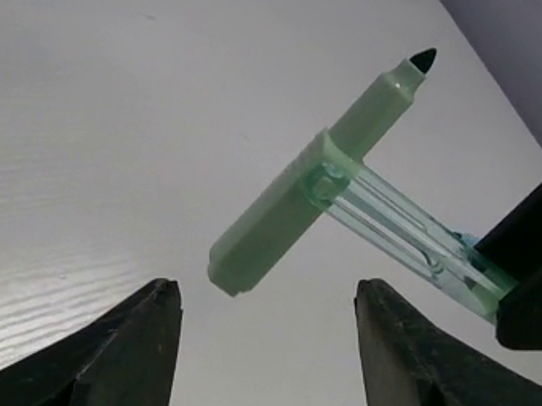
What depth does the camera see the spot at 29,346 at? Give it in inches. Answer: It's 10.4in away.
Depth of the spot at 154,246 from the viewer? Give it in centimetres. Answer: Its depth is about 32.9cm.
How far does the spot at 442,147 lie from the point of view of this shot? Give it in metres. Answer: Close to 0.567m.
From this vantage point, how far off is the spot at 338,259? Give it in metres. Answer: 0.404m or so.
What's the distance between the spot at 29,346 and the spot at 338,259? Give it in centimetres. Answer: Close to 20.3cm.
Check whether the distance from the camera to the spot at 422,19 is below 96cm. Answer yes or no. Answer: Yes
